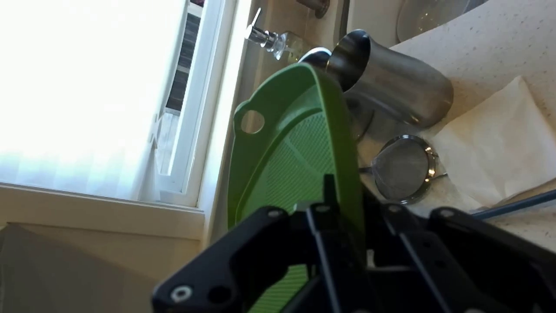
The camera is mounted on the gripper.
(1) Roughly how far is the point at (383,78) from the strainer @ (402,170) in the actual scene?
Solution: 5.3 inches.
